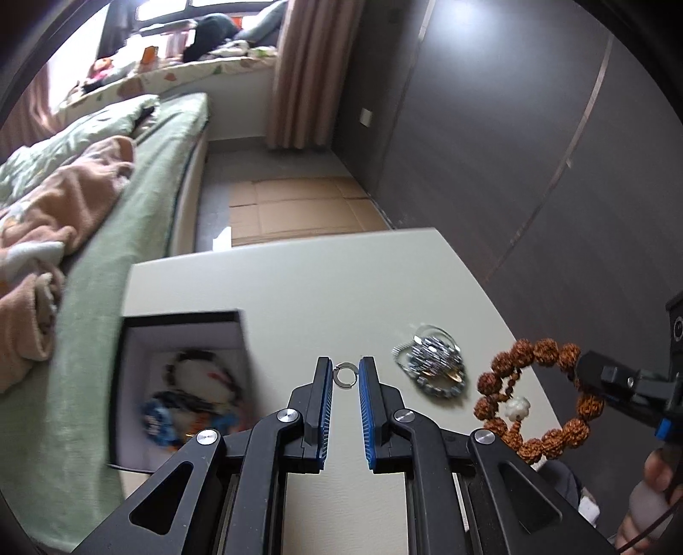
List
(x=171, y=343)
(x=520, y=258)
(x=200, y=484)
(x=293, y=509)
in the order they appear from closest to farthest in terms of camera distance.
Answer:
1. (x=200, y=484)
2. (x=293, y=509)
3. (x=171, y=343)
4. (x=520, y=258)

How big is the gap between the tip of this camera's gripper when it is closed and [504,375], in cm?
10.2

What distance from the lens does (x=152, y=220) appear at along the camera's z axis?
1.127 ft

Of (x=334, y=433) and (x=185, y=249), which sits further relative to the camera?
(x=185, y=249)

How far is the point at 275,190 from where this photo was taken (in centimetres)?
117.9

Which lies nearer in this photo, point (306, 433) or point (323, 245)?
point (306, 433)

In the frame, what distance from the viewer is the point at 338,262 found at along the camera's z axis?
1.006 feet

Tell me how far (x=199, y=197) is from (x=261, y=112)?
727mm

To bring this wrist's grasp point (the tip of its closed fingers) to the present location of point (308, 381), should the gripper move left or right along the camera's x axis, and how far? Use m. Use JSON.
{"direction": "left", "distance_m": 0.029}

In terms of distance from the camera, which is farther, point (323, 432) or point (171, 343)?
point (171, 343)

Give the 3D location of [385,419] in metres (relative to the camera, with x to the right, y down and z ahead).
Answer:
(0.014, 0.041, 0.079)

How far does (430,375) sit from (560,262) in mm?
504

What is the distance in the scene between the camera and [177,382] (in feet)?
0.587

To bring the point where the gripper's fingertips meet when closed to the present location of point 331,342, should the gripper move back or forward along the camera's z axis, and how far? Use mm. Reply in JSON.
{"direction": "forward", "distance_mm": 111}

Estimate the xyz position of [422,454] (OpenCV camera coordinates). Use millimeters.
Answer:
(23, 46, 64)

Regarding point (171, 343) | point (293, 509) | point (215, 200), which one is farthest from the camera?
point (215, 200)

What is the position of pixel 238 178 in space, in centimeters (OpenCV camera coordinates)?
(-55.1, -61.8, 120.1)

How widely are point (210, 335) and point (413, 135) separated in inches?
39.38

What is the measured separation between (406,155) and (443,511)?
43.18 inches

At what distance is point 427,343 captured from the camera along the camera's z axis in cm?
24.9

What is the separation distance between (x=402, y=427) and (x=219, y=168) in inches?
61.92

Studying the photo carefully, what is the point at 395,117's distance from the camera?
920 millimetres

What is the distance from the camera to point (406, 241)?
0.353 meters

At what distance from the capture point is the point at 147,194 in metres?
0.349

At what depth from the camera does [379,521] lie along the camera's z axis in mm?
145

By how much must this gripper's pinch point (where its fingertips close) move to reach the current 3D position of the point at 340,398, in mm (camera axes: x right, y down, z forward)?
(-3, 52, 79)

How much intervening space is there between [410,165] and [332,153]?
0.869 metres
